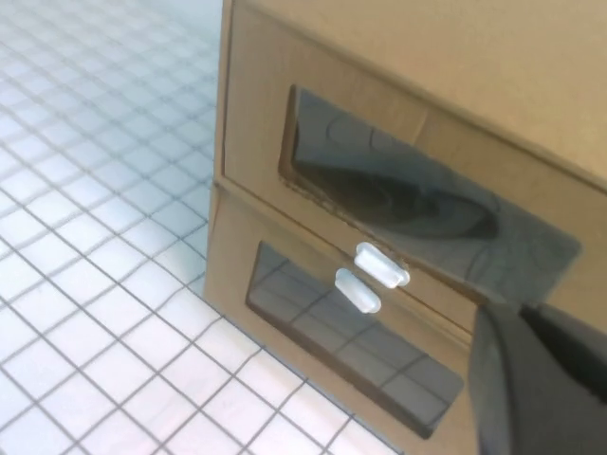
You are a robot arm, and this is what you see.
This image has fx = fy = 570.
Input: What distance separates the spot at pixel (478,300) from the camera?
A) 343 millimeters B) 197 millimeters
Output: A
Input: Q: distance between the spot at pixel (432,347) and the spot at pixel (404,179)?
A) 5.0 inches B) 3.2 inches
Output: A
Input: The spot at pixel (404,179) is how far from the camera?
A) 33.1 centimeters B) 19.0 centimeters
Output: A
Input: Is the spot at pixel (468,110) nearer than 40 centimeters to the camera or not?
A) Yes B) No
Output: A
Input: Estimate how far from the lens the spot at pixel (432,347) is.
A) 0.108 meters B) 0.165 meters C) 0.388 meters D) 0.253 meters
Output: C
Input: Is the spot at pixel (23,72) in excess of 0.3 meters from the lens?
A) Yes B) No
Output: A
